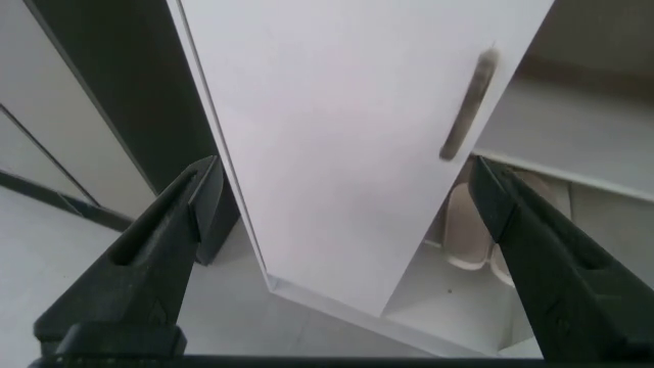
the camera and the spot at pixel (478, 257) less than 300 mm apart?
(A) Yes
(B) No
B
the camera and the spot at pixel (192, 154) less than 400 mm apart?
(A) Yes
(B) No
B
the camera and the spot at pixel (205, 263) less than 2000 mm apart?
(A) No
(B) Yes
B
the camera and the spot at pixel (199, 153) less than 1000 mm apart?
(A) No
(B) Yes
B
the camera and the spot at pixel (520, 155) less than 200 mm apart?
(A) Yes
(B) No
B
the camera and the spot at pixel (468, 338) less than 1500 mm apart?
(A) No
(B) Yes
B
